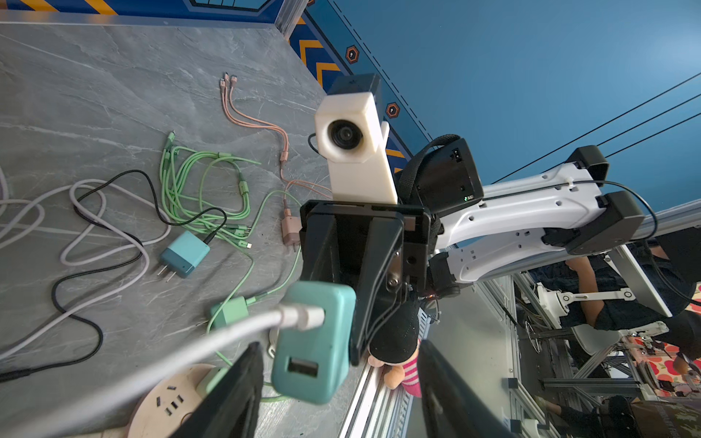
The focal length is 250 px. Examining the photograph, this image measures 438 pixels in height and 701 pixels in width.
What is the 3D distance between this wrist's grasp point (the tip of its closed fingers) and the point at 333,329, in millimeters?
10

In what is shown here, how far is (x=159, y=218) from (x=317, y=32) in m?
0.700

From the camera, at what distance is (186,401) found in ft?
0.863

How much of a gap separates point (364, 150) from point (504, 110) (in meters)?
0.706

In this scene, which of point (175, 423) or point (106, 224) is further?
point (106, 224)

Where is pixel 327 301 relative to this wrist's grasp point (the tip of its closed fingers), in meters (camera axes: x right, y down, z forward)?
(-0.005, -0.018, 0.004)

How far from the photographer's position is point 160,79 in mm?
425

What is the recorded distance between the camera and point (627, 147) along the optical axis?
597mm

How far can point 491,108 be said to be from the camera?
2.190 ft

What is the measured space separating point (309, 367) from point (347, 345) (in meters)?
0.022

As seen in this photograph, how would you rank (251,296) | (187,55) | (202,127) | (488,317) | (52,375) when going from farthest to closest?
(488,317) → (187,55) → (202,127) → (251,296) → (52,375)

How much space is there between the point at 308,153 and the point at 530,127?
1.938ft

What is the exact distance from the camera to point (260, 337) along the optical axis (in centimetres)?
36.1

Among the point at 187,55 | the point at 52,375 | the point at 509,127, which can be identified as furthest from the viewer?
the point at 509,127

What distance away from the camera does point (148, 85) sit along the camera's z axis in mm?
407

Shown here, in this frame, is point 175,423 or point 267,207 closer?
point 175,423

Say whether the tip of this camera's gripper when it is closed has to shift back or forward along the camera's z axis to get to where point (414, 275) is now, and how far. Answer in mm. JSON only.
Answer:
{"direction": "forward", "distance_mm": 92}

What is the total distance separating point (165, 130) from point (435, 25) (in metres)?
0.670

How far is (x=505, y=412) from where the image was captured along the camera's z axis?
68.9cm

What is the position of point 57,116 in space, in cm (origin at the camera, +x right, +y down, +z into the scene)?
(-36.4, -11.7, 31.3)

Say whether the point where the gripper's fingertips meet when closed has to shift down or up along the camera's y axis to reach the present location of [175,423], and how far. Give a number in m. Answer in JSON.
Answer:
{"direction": "down", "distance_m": 0.150}

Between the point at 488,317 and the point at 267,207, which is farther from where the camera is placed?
the point at 488,317

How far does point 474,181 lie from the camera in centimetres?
21.9

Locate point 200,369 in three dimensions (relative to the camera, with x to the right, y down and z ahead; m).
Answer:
(-0.161, 0.166, 0.281)

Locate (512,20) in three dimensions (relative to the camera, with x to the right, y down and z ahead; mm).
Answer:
(403, -429, 579)

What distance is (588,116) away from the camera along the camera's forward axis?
59.8 centimetres

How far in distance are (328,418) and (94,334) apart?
0.321 meters
